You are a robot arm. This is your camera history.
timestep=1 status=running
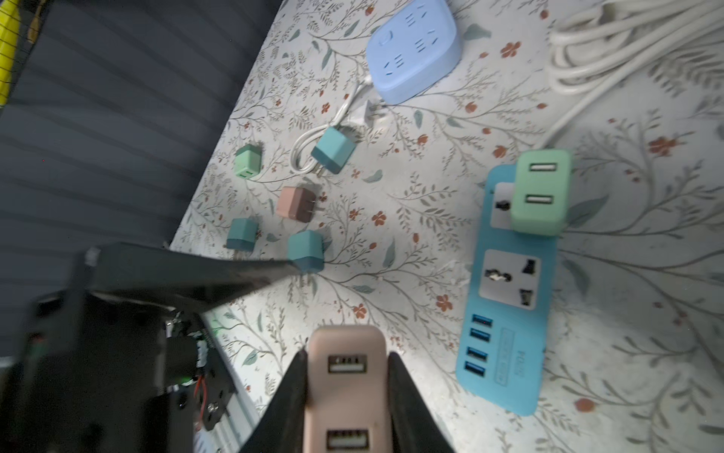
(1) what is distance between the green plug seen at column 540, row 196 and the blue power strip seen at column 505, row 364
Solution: ~105 millimetres
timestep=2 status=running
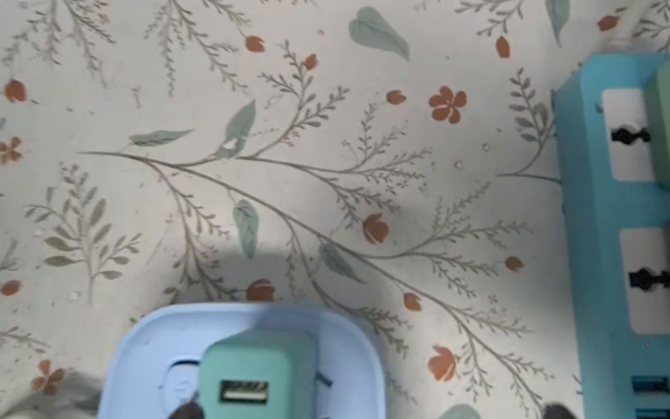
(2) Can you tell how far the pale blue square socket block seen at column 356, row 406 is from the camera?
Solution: ~182 millimetres
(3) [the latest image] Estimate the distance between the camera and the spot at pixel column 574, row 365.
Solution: ~204 millimetres
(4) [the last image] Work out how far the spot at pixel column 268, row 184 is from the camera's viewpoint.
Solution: ~226 millimetres
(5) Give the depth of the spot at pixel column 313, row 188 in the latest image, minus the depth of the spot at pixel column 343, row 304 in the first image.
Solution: -62 millimetres
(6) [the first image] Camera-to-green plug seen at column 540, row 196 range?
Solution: ~143 millimetres
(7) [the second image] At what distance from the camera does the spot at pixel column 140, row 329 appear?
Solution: ~194 millimetres
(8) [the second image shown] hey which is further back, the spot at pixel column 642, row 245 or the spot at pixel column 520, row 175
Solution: the spot at pixel column 520, row 175
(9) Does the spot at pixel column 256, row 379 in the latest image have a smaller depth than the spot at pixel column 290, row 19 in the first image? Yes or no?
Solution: yes
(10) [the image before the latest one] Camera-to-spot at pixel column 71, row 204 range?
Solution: ~466 millimetres
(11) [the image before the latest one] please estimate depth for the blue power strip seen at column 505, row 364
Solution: ~168 millimetres
